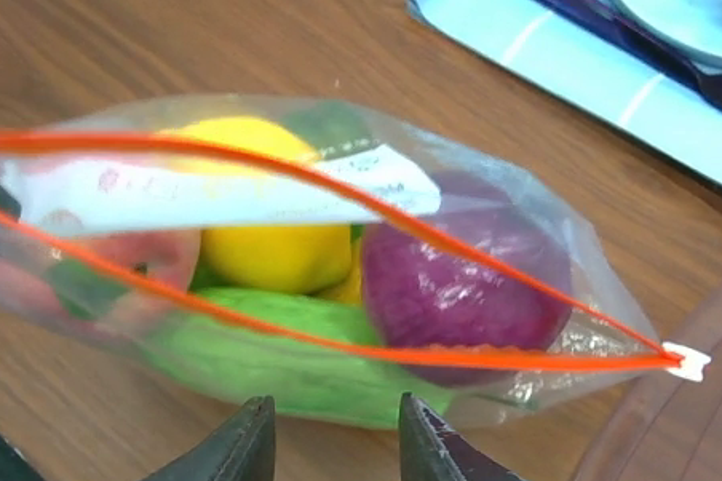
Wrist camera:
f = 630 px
Would sliding the yellow fruit at (347, 293) a little rightward in the image bring it nearer to the green pepper at (226, 361)?
1. yes
2. no
-> 2.
An arrow in the image starts at the yellow fruit at (347, 293) and ends at the green pepper at (226, 361). Ignoring vertical movement, which way does it point, left or right?
1. right
2. left
-> 2.
